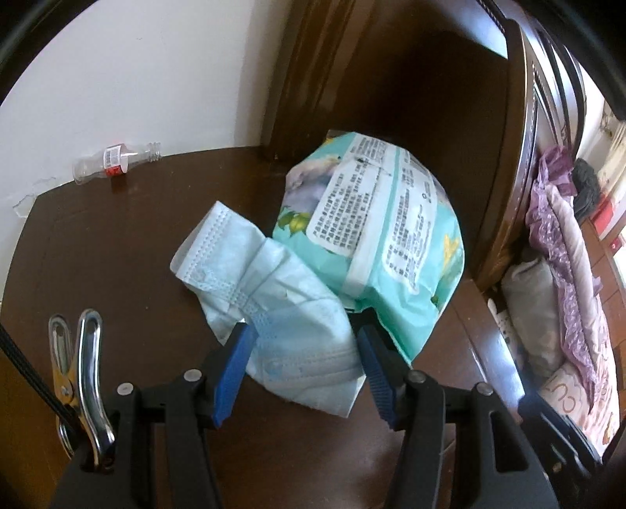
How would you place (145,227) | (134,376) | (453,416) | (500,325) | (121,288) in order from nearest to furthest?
(453,416) → (134,376) → (121,288) → (145,227) → (500,325)

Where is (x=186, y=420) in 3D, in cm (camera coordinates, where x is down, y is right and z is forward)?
(4.4, -3.3, 5.1)

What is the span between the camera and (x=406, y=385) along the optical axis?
69 millimetres

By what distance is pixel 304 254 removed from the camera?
0.395 feet

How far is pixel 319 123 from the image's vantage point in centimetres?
21.0

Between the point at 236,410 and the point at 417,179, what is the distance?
7.93 inches

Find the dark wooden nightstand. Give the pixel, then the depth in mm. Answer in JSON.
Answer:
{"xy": [117, 243], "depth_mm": 137}

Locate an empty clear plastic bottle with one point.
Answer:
[114, 163]

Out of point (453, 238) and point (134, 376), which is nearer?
point (134, 376)

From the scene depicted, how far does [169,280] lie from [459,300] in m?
0.235

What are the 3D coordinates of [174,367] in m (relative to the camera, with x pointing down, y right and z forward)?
(0.054, -0.069, 0.107)

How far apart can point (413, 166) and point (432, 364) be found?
16.4cm

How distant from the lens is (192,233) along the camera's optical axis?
0.113 m

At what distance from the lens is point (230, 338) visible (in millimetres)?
95

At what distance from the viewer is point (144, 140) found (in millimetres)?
176

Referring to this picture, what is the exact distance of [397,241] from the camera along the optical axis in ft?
0.427

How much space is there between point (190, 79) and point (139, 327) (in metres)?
0.208

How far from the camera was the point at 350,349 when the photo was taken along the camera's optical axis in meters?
0.100

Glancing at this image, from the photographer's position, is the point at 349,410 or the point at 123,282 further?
the point at 123,282

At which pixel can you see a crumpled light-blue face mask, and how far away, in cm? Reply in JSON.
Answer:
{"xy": [274, 282], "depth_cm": 10.9}
